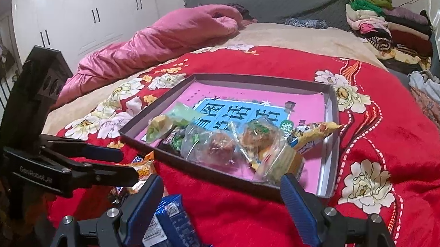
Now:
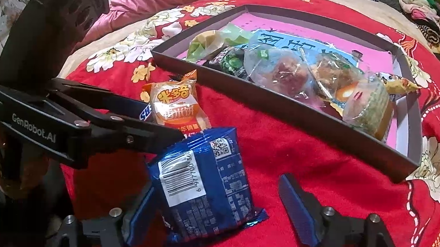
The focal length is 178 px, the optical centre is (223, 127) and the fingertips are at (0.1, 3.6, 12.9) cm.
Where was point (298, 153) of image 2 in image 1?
[230, 204]
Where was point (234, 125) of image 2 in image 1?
[182, 192]
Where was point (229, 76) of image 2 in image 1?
[175, 157]
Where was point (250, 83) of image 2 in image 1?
[189, 162]
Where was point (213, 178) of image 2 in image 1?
[170, 228]
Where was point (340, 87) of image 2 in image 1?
[262, 149]
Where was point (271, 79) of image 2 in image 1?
[206, 154]
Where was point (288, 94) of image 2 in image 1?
[219, 163]
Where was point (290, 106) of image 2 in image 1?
[218, 175]
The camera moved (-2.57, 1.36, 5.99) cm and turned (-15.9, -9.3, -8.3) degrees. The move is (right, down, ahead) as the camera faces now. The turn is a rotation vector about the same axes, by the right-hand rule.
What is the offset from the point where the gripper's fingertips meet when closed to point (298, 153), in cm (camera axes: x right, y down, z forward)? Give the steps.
Same point in image 1: (230, 204)
Lens distortion: too large to triangulate
Estimated depth ≈ 11.0 cm
Right of the camera ≈ 5.0 cm
Down from the camera ≈ 1.7 cm
From the fingertips = (right, down, depth) - fingertips = (5.0, 1.7, 11.0) - (0.1, 3.6, 12.9) = (4.9, -1.9, -1.9) cm
Would closing now pinch that exact spot? no
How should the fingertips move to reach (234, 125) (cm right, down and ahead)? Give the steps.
Same point in image 1: (182, 192)
Lens distortion: too large to triangulate
Estimated depth ≈ 13.3 cm
Right of the camera = (x - centre x) × depth / focal length = (234 - 223) × 13.3 / 178 = 0.8 cm
Down from the camera = (y - centre y) × depth / focal length = (125 - 127) × 13.3 / 178 = -0.1 cm
From the fingertips = (right, down, depth) - fingertips = (0.8, -0.1, 13.3) - (0.1, 3.6, 12.9) = (0.7, -3.7, 0.4) cm
Would closing now pinch that exact spot? no
